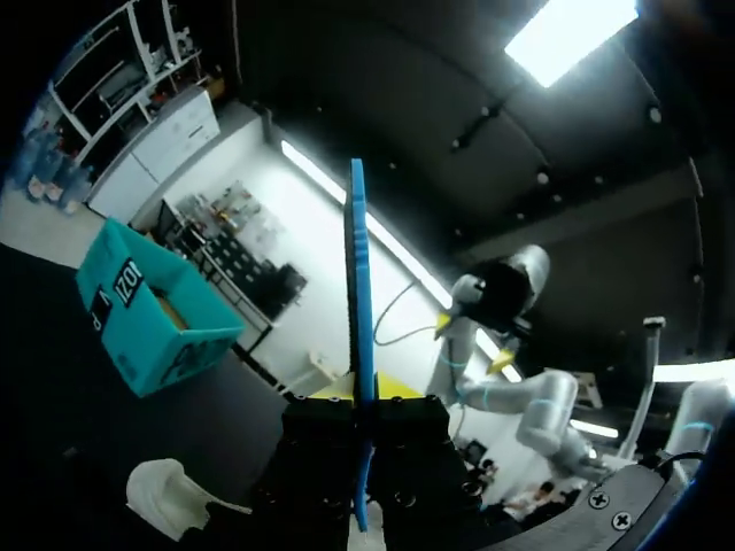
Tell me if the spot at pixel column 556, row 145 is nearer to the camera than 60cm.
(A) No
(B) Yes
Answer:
(A)
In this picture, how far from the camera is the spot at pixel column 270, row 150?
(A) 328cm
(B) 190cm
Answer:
(A)
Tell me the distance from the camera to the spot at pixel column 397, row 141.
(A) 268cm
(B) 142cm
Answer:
(A)
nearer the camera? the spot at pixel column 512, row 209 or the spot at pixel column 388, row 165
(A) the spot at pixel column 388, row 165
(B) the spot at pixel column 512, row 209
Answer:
(B)
